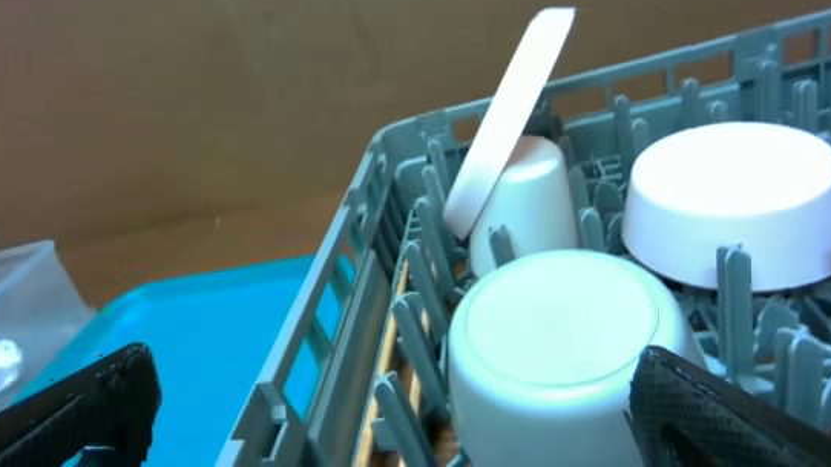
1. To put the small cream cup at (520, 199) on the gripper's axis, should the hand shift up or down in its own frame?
You'd move down.
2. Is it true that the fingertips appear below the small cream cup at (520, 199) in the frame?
Yes.
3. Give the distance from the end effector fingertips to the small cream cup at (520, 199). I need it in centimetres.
Distance is 21.4 cm.
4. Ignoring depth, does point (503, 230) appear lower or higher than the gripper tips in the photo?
Point (503, 230) is higher in the photo.
